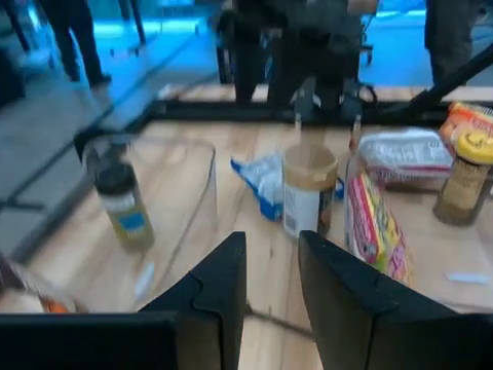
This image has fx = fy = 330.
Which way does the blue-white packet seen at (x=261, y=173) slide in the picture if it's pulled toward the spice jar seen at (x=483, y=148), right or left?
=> right
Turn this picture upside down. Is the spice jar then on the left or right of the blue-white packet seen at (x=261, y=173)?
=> left
